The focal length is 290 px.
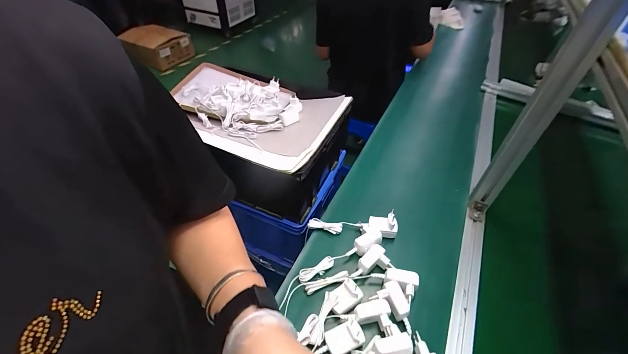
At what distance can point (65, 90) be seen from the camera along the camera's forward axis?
0.497 ft

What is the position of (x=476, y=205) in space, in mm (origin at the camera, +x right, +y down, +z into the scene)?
(388, 69, 683)

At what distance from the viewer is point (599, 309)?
0.74 meters

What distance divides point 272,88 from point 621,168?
1304mm

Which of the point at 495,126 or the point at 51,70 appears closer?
the point at 51,70

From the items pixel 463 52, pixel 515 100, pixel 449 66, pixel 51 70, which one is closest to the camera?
pixel 51 70

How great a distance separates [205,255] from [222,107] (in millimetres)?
654

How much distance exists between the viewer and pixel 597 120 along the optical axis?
3.312 ft

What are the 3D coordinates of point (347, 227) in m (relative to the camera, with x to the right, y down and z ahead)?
(0.074, 0.113, 0.640)

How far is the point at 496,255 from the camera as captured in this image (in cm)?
74.7

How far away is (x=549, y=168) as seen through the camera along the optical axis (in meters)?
1.17

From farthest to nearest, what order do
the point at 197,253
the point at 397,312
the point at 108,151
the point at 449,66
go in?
the point at 449,66
the point at 397,312
the point at 197,253
the point at 108,151

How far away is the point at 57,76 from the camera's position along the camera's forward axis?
148 millimetres

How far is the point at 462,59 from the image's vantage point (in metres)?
1.45

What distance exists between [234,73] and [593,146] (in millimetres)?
1373

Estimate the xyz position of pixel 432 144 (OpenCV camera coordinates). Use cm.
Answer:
(40.4, -11.2, 97.3)

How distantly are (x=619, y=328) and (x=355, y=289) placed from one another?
2.353 ft

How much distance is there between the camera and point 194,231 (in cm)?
32.9

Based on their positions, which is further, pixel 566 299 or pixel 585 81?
pixel 585 81

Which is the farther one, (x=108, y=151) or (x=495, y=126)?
(x=495, y=126)

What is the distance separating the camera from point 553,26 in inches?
75.19

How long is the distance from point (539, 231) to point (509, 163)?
0.801 feet

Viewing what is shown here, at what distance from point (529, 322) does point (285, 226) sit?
70.7 cm
